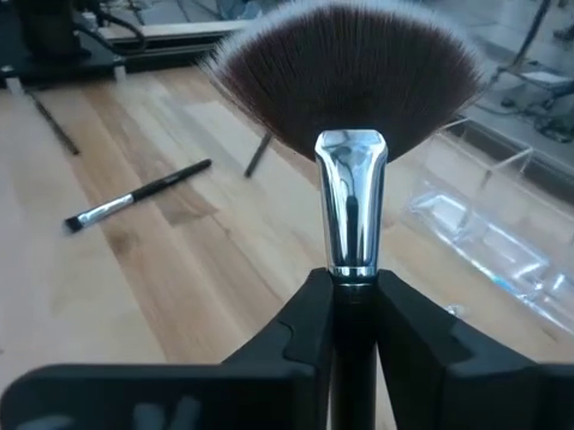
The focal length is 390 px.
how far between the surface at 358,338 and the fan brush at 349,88 5.9 cm.
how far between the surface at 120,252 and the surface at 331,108 22.8 cm.
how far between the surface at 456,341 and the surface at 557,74 387.6 cm.
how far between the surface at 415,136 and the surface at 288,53 3.7 cm.
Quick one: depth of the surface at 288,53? 9.3 cm.
